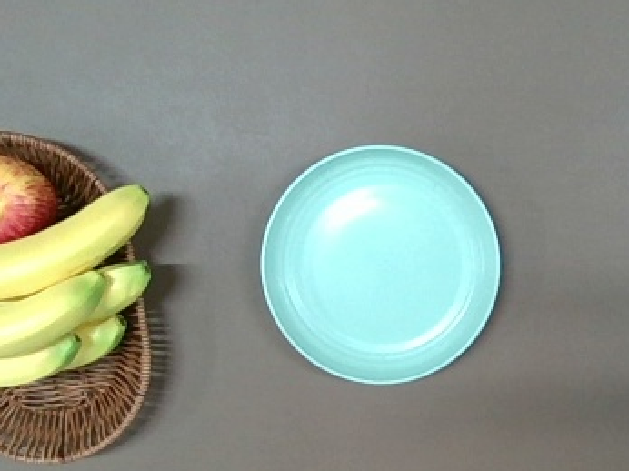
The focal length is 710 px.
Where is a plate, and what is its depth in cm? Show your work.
Pixel: (382, 264)
Opposite edges: (260, 265), (502, 265)
Span in pixels = 502 - 260 = 242 px
Real span ~ 20.1 cm
Distance = focal length * real span / span in pixels = 710 * 20.1 / 242 = 59.0 cm
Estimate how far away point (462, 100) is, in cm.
58.2
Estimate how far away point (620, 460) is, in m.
0.641
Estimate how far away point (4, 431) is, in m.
0.615
